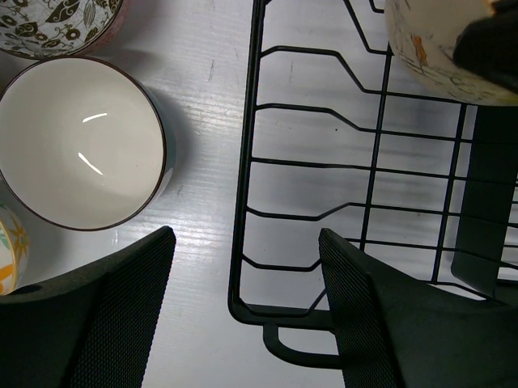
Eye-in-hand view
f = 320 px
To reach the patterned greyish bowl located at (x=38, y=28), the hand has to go left.
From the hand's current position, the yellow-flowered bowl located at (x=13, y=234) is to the left.
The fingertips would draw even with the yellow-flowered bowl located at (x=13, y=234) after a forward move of forty-two millimetres.
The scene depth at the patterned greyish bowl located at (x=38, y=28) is two hundred thirty-five millimetres.
